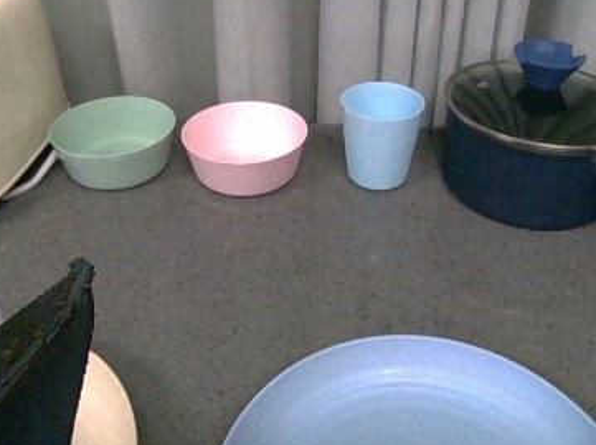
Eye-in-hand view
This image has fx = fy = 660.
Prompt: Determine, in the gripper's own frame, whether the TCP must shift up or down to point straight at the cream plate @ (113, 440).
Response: down

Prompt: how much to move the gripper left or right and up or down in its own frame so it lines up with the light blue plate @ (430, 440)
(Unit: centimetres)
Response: right 6.3 and down 26.8

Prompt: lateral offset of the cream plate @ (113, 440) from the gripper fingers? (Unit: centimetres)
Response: left 11.2

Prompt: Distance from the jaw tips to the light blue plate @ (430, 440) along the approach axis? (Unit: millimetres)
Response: 166

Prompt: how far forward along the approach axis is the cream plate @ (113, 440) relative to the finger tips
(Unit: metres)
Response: 0.149

